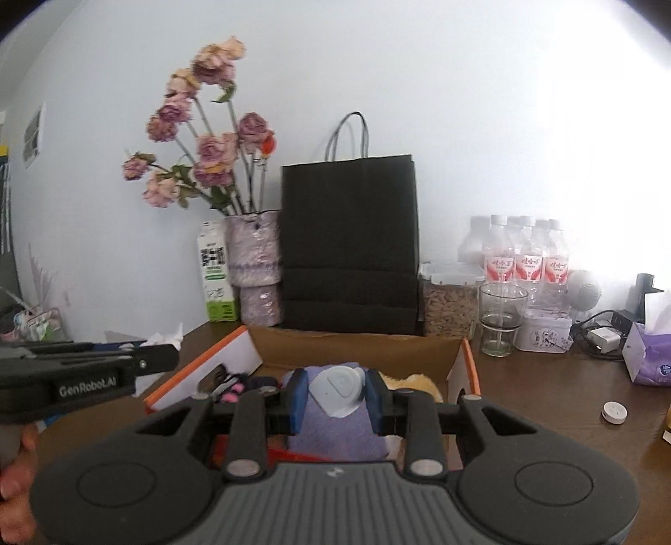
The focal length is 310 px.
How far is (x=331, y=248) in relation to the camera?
56.3 centimetres

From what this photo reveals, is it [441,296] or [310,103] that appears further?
[310,103]

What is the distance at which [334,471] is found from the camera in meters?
0.06

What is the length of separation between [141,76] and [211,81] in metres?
0.70

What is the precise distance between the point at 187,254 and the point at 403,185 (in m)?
0.63

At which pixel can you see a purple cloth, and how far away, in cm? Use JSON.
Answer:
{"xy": [336, 432], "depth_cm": 27.6}

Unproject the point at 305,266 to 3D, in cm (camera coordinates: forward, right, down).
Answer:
(58.8, -6.1, -6.9)

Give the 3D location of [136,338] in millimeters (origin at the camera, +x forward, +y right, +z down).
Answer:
(1012, -771, 137)

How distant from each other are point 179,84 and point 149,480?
0.63 meters

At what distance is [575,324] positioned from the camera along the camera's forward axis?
493 mm

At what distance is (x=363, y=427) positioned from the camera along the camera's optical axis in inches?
10.68

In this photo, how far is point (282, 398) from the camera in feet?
0.33

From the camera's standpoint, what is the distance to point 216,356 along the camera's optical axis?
397 mm

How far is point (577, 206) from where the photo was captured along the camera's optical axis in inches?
18.89

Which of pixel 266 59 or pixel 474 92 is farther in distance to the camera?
pixel 266 59

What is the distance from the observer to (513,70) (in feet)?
1.41

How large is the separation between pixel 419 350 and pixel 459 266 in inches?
9.33

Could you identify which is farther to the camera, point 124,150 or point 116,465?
point 124,150
